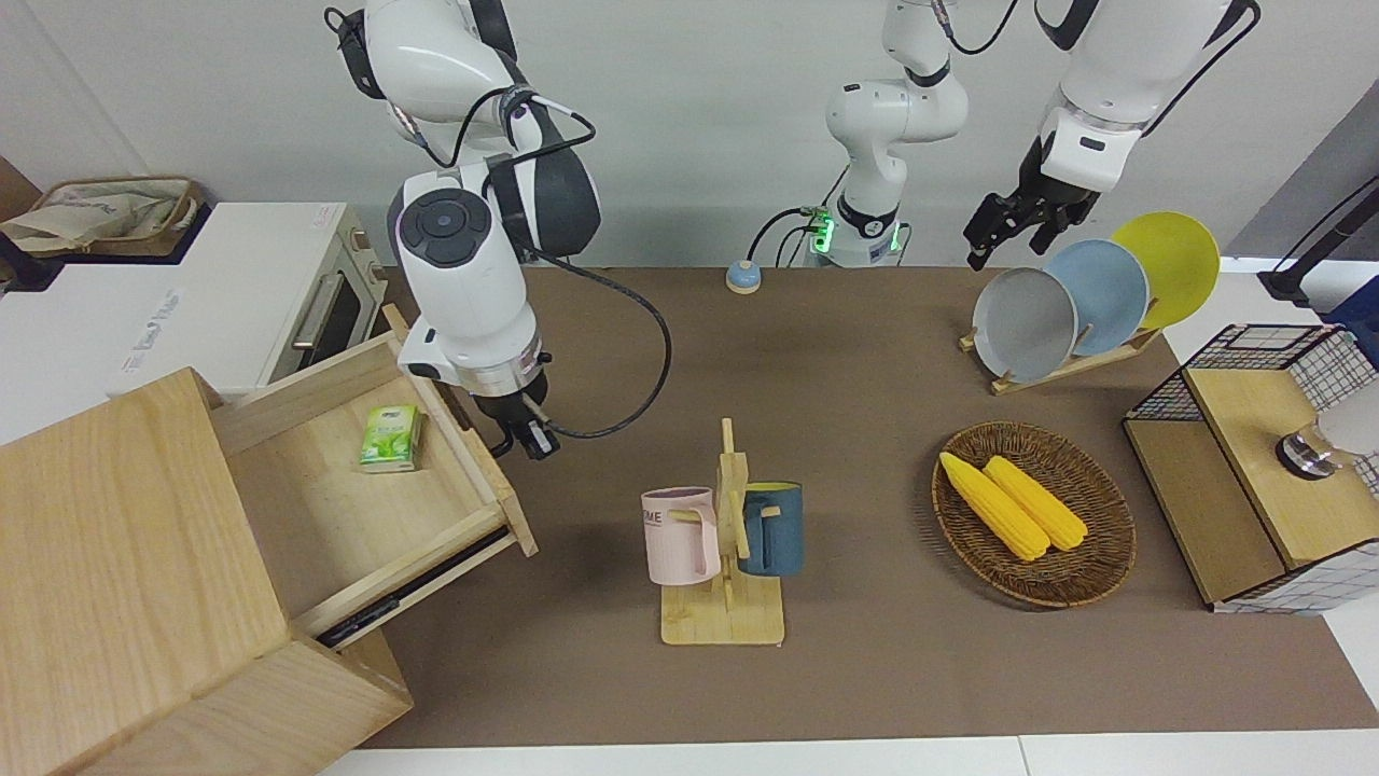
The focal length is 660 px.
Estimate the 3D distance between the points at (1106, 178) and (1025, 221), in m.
0.125
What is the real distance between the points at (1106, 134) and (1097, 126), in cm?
1.1
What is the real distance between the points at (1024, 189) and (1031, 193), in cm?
1.1
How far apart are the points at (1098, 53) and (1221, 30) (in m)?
0.145
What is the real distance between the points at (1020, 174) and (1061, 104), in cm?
9.1
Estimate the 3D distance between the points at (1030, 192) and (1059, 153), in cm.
9.0
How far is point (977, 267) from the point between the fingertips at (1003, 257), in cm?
5.2
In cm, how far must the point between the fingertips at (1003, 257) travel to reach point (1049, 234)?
5.5
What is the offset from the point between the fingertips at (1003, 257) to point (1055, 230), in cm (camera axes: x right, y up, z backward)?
4.7, 2.6, 2.8
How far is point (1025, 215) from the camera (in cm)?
72.0
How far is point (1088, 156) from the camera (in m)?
0.601
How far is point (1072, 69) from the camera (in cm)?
61.5
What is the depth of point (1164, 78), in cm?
56.2
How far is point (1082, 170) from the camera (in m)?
0.600
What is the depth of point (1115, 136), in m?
0.605
